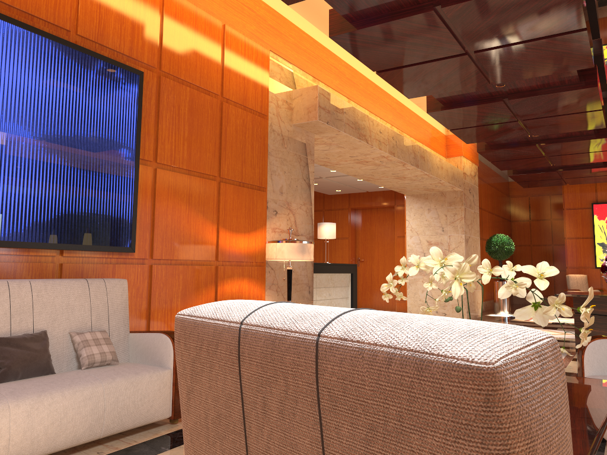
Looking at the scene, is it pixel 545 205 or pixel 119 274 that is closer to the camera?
pixel 119 274

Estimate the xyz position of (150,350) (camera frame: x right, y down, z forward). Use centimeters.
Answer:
(-103, 97, 353)

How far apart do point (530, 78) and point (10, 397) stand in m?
6.26

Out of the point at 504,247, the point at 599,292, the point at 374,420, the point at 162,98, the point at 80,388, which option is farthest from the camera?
the point at 504,247

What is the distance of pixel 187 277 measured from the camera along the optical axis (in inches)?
181

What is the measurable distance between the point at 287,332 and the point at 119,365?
311 centimetres

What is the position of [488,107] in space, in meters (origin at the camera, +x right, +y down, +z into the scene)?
(2.57, -1.38, 7.30)

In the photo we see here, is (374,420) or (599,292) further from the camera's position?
(599,292)

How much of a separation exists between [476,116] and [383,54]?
278 cm

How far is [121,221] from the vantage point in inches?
156

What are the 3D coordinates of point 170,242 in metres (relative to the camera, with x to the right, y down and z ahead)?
(-1.13, 0.30, 4.45)

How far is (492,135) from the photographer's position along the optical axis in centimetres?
879

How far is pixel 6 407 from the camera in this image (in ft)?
8.26

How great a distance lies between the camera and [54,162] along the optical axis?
3.53m

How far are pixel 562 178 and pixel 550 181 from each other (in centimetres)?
38

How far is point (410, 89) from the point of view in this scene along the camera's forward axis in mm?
6596

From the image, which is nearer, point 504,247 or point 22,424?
point 22,424

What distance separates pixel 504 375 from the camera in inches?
15.3

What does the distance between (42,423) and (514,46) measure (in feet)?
16.9

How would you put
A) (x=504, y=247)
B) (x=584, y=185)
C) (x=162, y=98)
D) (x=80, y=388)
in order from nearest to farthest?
(x=80, y=388) → (x=162, y=98) → (x=504, y=247) → (x=584, y=185)

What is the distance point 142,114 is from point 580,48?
4.35 meters

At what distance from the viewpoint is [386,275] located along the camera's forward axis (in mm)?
13769

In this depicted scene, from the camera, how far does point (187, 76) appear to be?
473 centimetres
